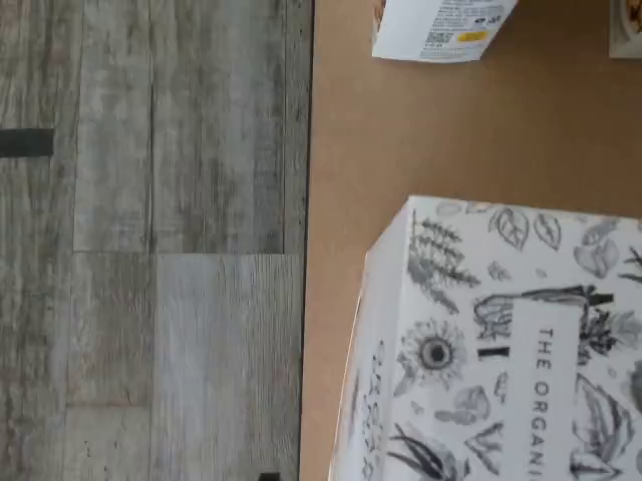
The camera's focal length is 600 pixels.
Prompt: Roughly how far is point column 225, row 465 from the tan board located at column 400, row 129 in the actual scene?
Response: Around 231 mm.

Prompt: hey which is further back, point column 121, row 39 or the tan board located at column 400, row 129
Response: Point column 121, row 39.

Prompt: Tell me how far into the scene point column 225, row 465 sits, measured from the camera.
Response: Around 380 mm.

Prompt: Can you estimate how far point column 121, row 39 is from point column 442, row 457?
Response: approx 366 mm

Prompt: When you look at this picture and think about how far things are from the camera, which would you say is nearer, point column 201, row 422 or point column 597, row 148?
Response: It looks like point column 597, row 148 is nearer.

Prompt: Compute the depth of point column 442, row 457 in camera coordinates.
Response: Roughly 130 mm from the viewpoint.

